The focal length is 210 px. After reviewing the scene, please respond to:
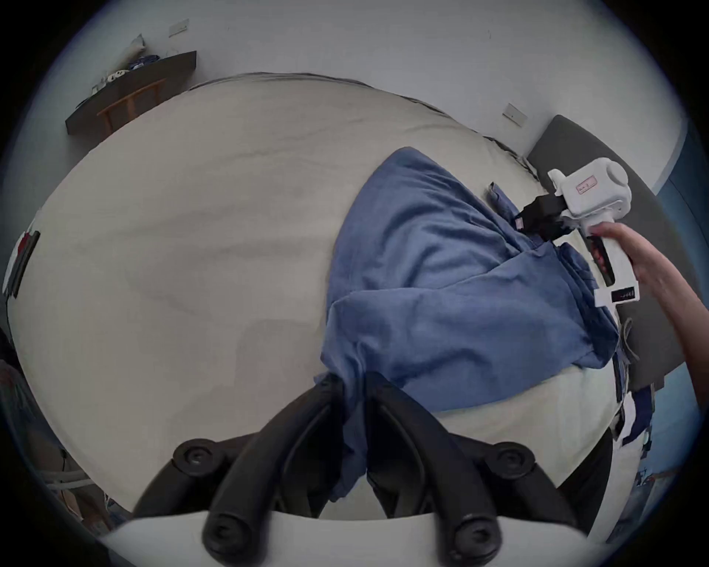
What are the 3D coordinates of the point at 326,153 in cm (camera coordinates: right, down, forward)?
(-3.8, -17.9, 25.1)

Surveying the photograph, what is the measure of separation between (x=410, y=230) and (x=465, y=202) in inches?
5.33

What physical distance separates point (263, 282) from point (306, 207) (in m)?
0.088

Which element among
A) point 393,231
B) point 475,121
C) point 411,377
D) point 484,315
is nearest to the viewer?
point 411,377

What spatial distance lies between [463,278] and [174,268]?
252mm

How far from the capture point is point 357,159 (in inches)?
10.24

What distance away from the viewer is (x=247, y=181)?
0.190 metres

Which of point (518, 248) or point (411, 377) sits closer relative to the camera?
point (411, 377)

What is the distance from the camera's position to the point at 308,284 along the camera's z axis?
148 millimetres

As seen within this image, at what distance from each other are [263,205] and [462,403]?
0.238 m

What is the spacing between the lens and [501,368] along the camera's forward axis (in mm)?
144

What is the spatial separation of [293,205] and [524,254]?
0.288m

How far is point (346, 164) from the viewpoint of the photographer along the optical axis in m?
0.245

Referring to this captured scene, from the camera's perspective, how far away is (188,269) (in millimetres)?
128

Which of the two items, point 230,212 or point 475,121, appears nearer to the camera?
point 230,212

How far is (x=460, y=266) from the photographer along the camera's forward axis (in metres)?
0.191

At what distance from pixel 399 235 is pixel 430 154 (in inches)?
11.45

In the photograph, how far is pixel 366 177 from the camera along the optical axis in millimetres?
239

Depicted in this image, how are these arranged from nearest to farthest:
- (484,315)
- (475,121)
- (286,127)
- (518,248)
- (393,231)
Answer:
1. (484,315)
2. (393,231)
3. (518,248)
4. (286,127)
5. (475,121)

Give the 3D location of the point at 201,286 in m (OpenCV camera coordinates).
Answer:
(-0.111, 0.001, 0.126)

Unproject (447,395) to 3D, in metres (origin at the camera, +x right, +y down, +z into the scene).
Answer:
(0.066, 0.081, 0.129)

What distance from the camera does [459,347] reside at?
14.2 cm

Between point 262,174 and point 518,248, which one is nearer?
point 262,174
